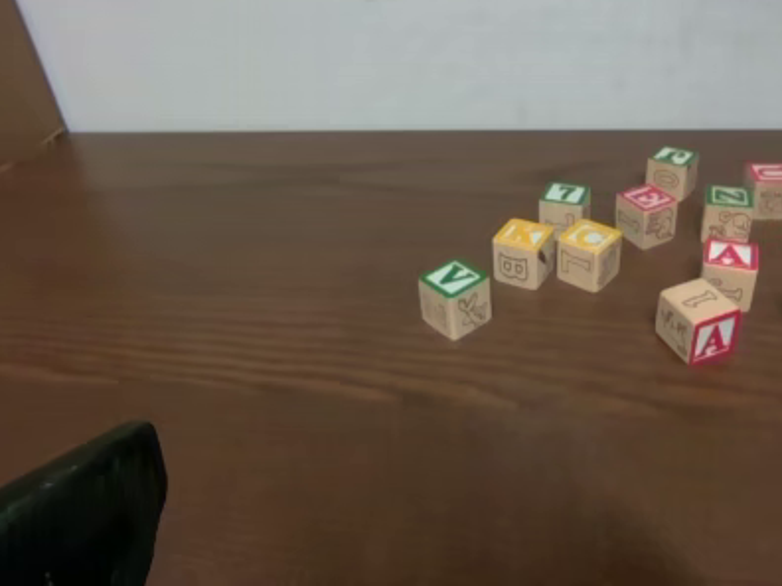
[INFO] the block at (696, 316) L/R of the gripper: right
[INFO] the yellow-faced cube at (591, 241) sideways correction: right by 7 cm
[INFO] the block at (696, 316) distance to camera: 32 cm
[INFO] the yellow-faced cube at (591, 241) offset from the jaw tips along pointing direction: 27 cm
